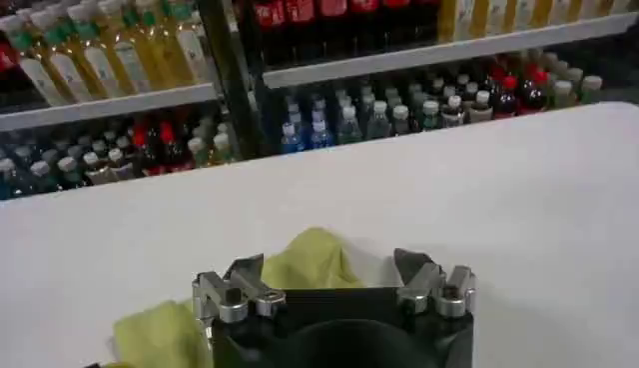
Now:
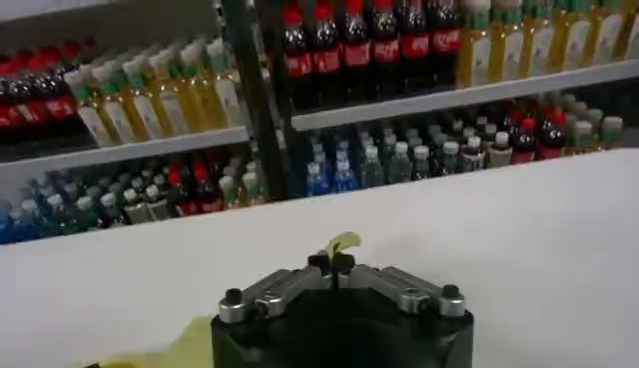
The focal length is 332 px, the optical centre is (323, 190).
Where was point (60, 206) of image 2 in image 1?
[12, 171]
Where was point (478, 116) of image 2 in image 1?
[459, 74]
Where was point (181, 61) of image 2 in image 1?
[136, 7]
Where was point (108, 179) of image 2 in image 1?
[65, 142]
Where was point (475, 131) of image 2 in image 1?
[456, 90]
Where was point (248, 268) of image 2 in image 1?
[208, 236]
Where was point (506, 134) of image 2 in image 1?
[487, 93]
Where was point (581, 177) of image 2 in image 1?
[567, 134]
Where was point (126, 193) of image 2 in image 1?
[86, 157]
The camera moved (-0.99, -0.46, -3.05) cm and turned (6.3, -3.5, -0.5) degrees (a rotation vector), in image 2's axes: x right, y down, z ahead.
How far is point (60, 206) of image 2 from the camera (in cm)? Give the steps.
Match in image 1: (12, 171)
Lens distortion: small
With the camera's turn undone = (12, 171) rotated by (-6.3, 3.5, 0.5) degrees = (48, 205)
Parallax in x = 48 - 60 = -12 px
Pixels from centre = 48 - 323 = -275 px
Depth = (focal length · move right - pixels from centre · move ahead) / parallax = (332 · (-0.99) - (-275) · (-3.05)) / (-12) = (-328.68 - 838.75) / (-12) = -1167.43 / (-12) = 97.3 cm
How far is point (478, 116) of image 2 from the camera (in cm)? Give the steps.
Match in image 1: (459, 74)
Lens distortion: small
With the camera's turn undone = (459, 74) rotated by (-6.3, 3.5, 0.5) degrees = (479, 112)
Parallax in y = 112 - 116 = -4 px, too small to triangulate
Depth by eye ≈ 101.6 cm
